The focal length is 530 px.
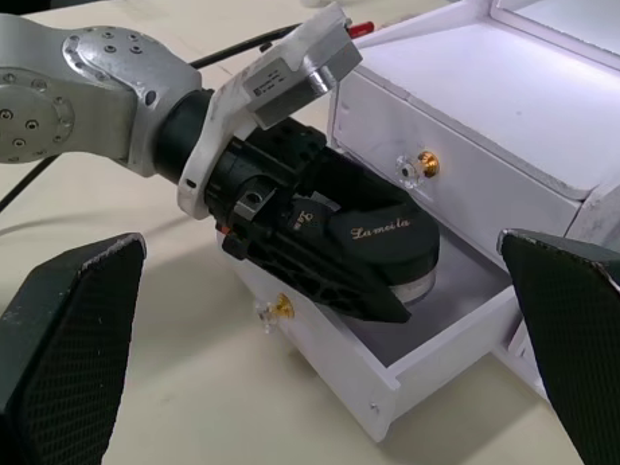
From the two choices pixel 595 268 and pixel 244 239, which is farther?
pixel 244 239

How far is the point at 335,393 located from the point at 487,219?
113 mm

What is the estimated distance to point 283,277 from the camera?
23.7cm

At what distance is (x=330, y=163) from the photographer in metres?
0.25

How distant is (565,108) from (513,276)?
203 mm

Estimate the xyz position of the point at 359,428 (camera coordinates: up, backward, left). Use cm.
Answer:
(-9.4, -26.5, -2.4)

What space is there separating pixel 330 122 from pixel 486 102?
10.1 centimetres

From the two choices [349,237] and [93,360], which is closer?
[93,360]

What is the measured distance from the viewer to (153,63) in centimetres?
23.8

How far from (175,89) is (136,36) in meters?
0.04

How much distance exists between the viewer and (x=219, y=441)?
0.831 feet

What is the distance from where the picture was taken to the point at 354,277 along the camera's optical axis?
8.71 inches

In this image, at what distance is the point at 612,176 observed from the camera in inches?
8.75

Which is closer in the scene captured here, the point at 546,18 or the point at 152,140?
the point at 152,140

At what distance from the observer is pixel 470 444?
264 millimetres

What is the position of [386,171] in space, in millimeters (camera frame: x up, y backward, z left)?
(35, -306, -43)

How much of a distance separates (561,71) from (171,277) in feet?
0.84

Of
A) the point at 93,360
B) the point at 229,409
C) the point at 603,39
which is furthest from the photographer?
the point at 603,39

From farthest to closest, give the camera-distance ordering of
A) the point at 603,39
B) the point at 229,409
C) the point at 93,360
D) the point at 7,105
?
the point at 603,39, the point at 229,409, the point at 7,105, the point at 93,360

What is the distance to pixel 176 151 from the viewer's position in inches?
9.33

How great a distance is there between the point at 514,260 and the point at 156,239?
28.1 cm

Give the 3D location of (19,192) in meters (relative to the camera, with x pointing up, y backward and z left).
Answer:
(0.028, -0.364, 0.206)

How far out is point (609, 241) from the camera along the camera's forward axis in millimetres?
249
